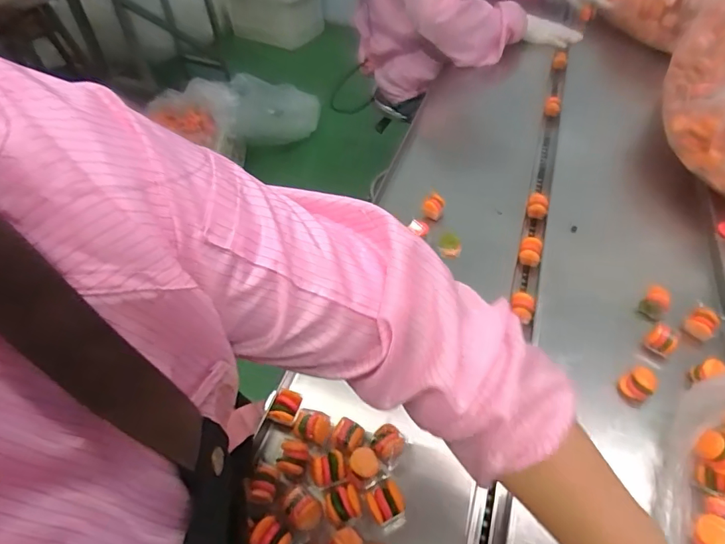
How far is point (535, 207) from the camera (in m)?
0.725
